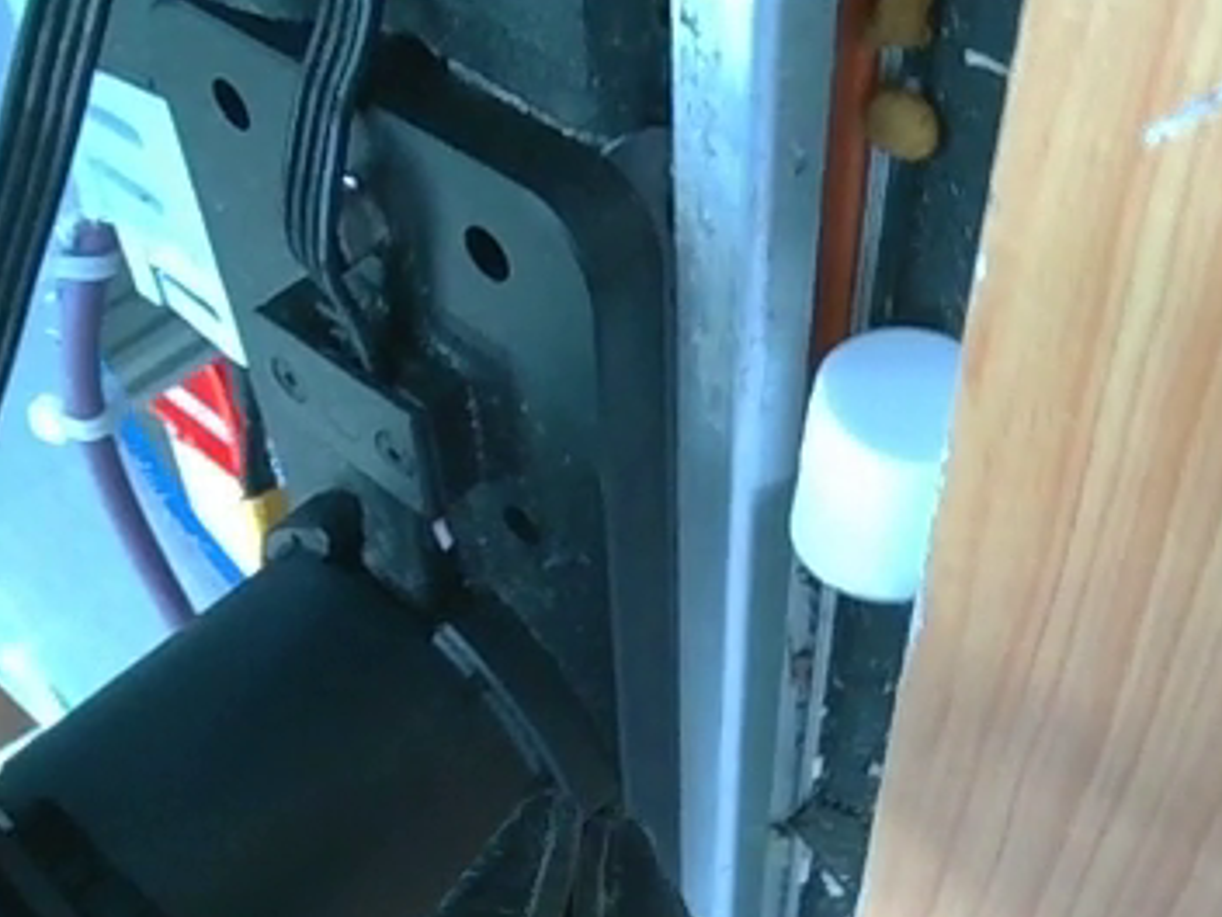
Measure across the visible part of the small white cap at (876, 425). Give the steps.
True size ≈ 2.7 cm
Edge pixels: (849, 590), (893, 326)
Apparent size = √((893 − 849)² + (590 − 326)²) = 268 px
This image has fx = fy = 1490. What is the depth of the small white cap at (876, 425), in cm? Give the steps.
Depth = focal length × true size ÷ apparent size = 1490 × 2.7 ÷ 268 = 15.0 cm
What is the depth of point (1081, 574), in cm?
13.0
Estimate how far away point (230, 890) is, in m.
0.178
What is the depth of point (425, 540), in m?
0.201
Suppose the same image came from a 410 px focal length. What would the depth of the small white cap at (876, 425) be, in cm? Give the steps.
Depth = focal length × true size ÷ apparent size = 410 × 2.7 ÷ 268 = 4.1 cm
